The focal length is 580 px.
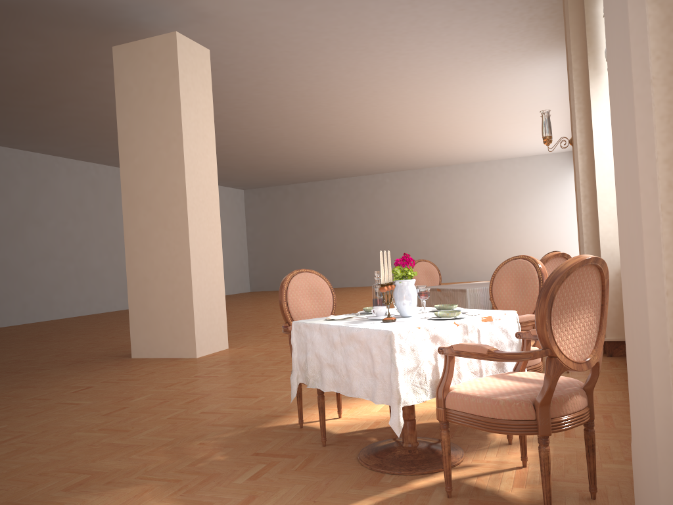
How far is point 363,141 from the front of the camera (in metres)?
15.0

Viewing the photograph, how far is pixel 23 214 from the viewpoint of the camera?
13.4 metres

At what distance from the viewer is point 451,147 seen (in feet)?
54.6

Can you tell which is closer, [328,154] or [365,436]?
[365,436]

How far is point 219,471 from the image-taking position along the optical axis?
2.78 meters

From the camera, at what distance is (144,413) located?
13.2 feet

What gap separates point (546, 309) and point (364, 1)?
19.3ft

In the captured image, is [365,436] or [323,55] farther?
[323,55]

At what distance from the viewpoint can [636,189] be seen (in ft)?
4.03

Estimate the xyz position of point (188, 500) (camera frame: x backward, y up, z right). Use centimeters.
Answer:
(-245, -101, -62)

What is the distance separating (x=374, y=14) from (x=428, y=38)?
123 centimetres

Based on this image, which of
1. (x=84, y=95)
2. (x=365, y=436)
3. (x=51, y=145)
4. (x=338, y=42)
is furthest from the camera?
(x=51, y=145)

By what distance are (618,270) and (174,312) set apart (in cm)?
451

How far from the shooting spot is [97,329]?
10.8 m

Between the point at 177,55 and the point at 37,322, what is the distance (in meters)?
9.48

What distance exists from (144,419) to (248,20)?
5226 millimetres

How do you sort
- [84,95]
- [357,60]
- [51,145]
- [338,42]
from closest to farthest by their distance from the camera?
[338,42], [357,60], [84,95], [51,145]

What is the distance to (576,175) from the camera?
17.2 ft

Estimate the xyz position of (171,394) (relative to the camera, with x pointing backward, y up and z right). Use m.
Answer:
(-4.61, -1.06, -1.30)

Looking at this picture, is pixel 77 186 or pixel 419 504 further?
pixel 77 186

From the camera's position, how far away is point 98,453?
3.18 metres

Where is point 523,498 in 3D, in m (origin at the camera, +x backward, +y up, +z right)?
(-2.26, -0.93, 0.73)

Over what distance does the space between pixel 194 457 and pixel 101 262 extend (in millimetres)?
13796
